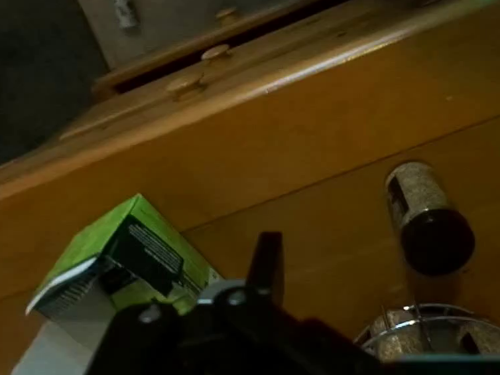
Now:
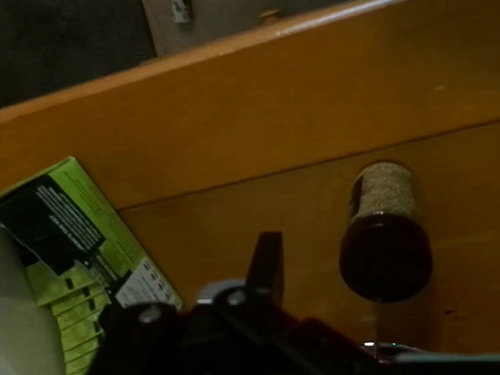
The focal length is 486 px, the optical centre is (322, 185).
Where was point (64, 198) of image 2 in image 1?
[147, 232]
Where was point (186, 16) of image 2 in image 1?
[132, 20]
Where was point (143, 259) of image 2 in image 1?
[210, 270]
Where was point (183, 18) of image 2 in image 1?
[129, 23]
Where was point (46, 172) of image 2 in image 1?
[127, 212]
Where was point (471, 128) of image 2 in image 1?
[474, 125]
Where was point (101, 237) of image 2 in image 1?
[181, 259]
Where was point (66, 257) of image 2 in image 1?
[167, 281]
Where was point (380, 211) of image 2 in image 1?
[427, 207]
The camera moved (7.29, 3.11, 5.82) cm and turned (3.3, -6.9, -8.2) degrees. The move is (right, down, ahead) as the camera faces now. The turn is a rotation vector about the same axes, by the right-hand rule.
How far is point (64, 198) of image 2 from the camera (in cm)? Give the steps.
Same point in image 1: (147, 232)
Lens distortion: small
Corrected for the turn = (147, 232) rotated by (-3.3, 6.9, 8.2) degrees = (203, 238)
Parallax in x = 203 - 64 = 139 px
Pixels from centre = 203 - 322 = -119 px
Depth = (focal length · move right - pixels from centre · move ahead) / parallax = (486 · 7.29 - (-119) · 5.82) / 139 = (3542.94 - (-692.58)) / 139 = 4235.52 / 139 = 30.5 cm
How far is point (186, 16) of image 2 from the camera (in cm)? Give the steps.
Same point in image 1: (132, 20)
Lens distortion: small
Corrected for the turn = (132, 20) rotated by (-3.3, 6.9, 8.2) degrees = (221, 36)
Parallax in x = 221 - 186 = 35 px
Pixels from centre = 221 - 322 = -101 px
Depth = (focal length · move right - pixels from centre · move ahead) / parallax = (486 · 7.29 - (-101) · 5.82) / 35 = (3542.94 - (-587.82)) / 35 = 4130.76 / 35 = 118.0 cm
